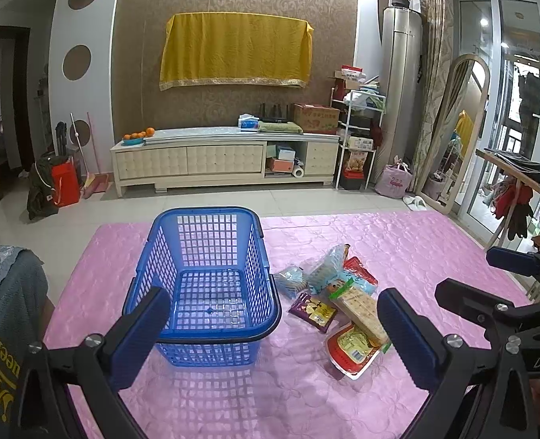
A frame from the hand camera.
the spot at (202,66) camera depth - 1494 millimeters
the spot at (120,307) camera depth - 356 millimeters
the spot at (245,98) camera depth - 1777 millimeters
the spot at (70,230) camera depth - 1184 millimeters
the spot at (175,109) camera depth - 1700 millimeters
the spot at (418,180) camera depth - 1946 millimeters
